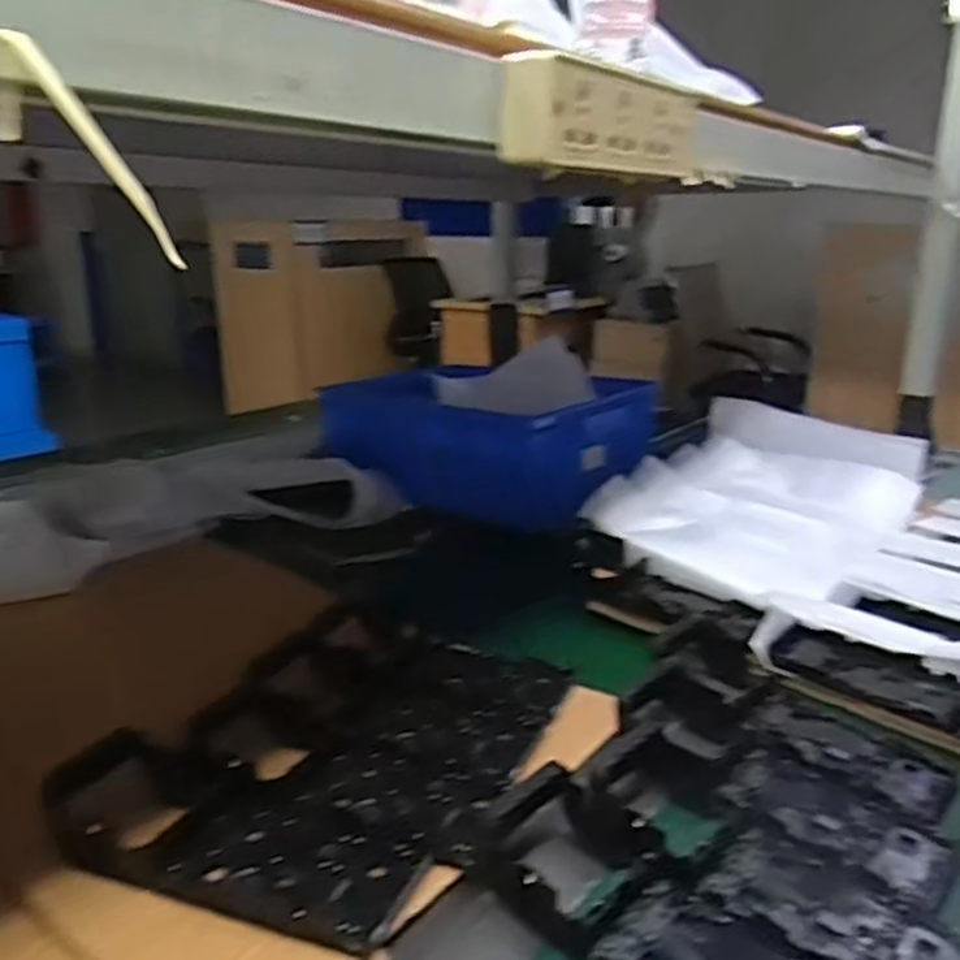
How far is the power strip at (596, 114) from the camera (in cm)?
47.8
